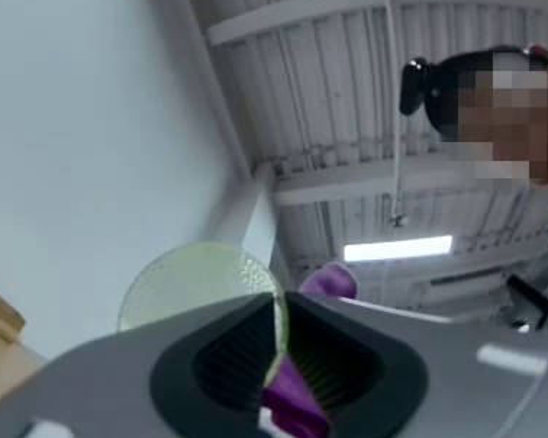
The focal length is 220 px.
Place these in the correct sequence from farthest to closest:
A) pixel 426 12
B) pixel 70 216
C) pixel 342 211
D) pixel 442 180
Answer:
pixel 342 211 > pixel 442 180 > pixel 426 12 > pixel 70 216

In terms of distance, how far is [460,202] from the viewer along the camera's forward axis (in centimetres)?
207.9

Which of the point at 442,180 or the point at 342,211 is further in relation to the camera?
the point at 342,211

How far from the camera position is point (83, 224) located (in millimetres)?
646

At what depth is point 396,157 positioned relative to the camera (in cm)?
150.6

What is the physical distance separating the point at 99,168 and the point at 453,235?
3.52 metres

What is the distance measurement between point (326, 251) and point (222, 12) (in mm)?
2926

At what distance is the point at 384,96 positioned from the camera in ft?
4.98

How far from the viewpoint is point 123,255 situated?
811 millimetres

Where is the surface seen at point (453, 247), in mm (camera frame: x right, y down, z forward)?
(2464, 467, 2567)

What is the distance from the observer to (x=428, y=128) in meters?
1.61

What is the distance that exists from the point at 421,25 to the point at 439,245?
1.99 metres

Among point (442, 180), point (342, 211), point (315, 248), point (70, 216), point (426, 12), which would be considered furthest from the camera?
point (315, 248)

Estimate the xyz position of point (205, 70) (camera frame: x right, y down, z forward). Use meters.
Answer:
(-0.489, -1.040, 1.270)

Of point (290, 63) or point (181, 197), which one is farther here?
point (290, 63)

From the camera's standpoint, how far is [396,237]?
2.59m

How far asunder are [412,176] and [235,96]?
1637 millimetres

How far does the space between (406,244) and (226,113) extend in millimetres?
2024

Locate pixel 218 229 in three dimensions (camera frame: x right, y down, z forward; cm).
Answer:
(-39.0, 8.1, 150.5)

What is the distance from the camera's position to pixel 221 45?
1.34 meters

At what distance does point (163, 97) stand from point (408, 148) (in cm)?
204.3

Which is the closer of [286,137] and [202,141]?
[202,141]

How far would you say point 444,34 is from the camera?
104.8 cm
